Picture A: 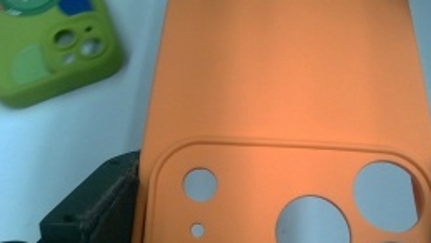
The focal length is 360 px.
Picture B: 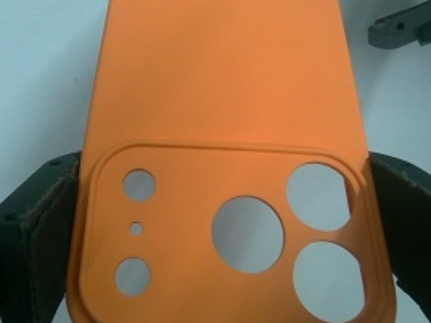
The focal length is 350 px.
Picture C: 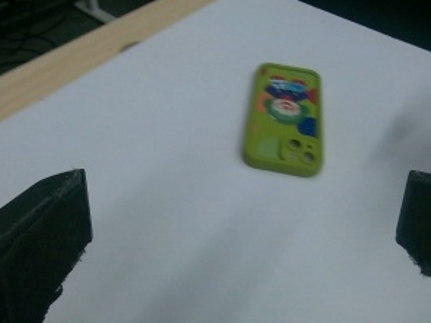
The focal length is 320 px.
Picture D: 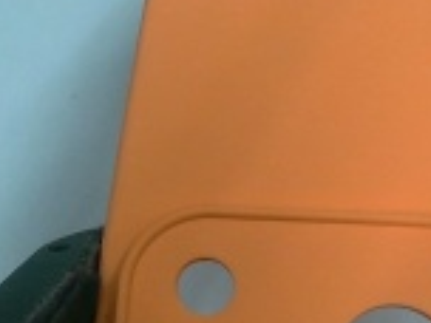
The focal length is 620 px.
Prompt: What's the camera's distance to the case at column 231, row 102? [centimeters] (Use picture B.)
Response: It's about 8.9 cm away.

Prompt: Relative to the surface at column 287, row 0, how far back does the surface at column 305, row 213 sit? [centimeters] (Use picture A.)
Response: Approximately 7.5 cm.

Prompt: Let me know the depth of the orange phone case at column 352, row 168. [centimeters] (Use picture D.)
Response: It's 8.6 cm away.

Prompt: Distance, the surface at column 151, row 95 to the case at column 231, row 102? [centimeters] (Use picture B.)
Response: My estimate is 2.0 cm.

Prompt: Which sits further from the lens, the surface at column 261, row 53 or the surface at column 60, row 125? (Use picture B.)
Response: The surface at column 60, row 125 is further away.

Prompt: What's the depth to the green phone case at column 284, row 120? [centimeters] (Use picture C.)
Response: 31.9 cm from the camera.

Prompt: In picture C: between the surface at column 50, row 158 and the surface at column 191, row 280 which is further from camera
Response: The surface at column 50, row 158, I'd say.

